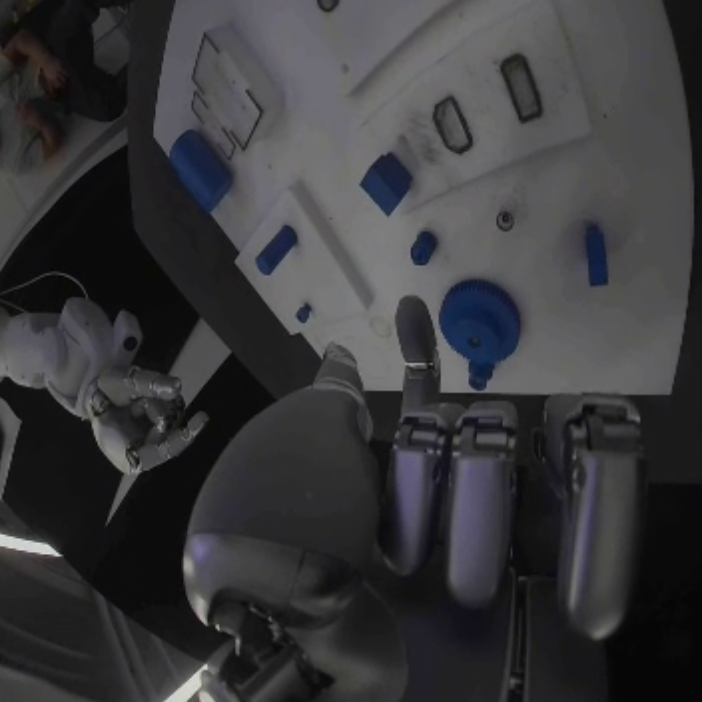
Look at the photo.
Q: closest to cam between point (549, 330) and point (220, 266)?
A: point (549, 330)
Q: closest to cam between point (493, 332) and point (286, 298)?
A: point (493, 332)
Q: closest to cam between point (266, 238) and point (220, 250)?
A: point (266, 238)
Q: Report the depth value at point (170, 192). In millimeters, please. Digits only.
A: 325
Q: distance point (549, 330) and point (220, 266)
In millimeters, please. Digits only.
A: 419
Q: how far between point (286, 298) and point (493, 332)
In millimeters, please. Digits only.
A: 212
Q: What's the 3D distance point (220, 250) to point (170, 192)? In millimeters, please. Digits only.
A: 107
